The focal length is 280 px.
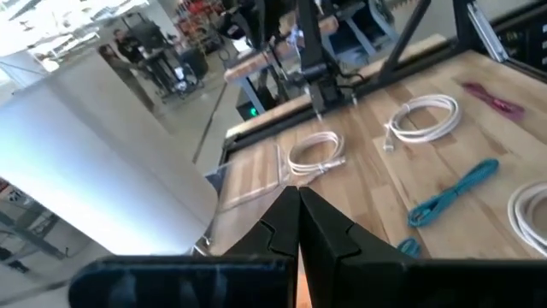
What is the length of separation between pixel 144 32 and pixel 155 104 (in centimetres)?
133.1

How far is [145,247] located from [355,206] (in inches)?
13.78

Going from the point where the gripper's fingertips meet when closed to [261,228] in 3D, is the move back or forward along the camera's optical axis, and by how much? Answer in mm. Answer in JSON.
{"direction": "back", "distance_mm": 39}

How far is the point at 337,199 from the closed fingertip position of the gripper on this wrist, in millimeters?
449

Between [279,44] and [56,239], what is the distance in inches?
137.34

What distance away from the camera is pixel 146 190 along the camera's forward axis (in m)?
0.31

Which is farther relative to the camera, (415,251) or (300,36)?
(300,36)

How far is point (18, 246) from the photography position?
3264mm

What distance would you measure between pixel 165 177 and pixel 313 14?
61.4 cm

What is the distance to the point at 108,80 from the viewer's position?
0.941ft

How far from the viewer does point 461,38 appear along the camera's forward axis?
698 millimetres

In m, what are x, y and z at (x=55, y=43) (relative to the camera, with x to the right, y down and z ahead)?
(-3.741, -1.921, 4.639)

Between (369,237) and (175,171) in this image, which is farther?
(175,171)

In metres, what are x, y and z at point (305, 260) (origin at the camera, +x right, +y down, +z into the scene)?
(0.010, 0.034, 0.091)

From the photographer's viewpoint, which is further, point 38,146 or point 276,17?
point 276,17

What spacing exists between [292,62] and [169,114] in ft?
13.11

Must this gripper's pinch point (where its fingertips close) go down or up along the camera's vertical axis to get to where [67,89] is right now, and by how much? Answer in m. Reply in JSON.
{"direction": "up", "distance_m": 0.079}

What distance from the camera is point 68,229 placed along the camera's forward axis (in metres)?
3.36

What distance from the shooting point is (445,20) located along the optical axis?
795 mm

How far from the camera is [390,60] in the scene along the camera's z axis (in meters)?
0.74

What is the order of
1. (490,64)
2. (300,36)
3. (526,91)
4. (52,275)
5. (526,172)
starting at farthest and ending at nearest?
1. (52,275)
2. (300,36)
3. (490,64)
4. (526,91)
5. (526,172)

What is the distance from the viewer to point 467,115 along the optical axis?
0.55m

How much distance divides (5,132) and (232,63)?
1927 mm

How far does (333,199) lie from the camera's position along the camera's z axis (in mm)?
544

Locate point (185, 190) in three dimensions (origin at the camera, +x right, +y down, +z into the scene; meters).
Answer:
(-0.114, 0.043, 0.351)

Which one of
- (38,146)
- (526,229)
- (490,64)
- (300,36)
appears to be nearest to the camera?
(38,146)

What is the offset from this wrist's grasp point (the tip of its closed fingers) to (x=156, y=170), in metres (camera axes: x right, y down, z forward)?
(-0.146, -0.003, 0.206)
